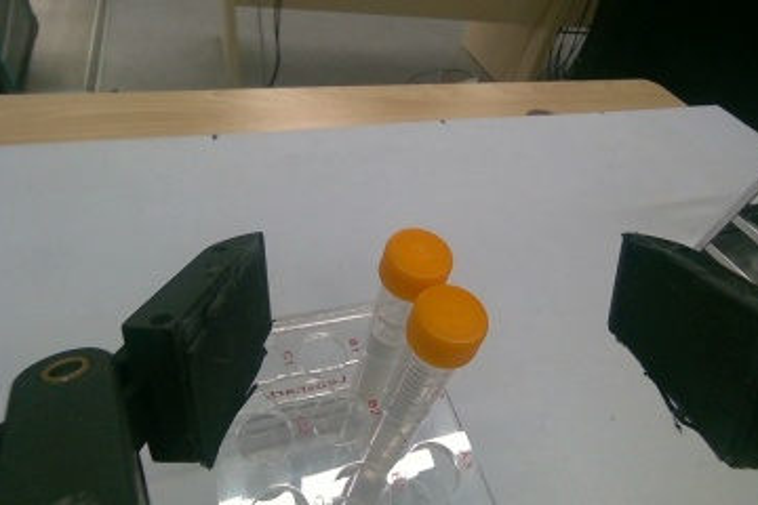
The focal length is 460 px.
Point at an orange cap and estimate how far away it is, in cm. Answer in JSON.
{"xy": [447, 322], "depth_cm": 11.8}
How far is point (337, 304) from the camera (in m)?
0.262
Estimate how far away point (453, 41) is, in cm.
227.8
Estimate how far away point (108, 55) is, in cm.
165.9
